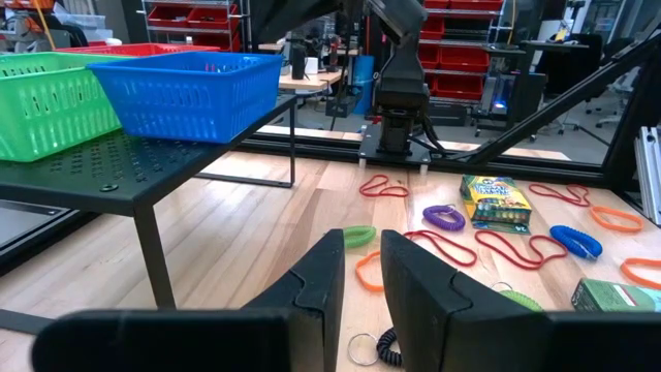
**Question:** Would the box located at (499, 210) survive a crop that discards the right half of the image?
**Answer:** no

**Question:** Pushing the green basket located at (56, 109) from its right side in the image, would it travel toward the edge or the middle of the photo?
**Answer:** the edge

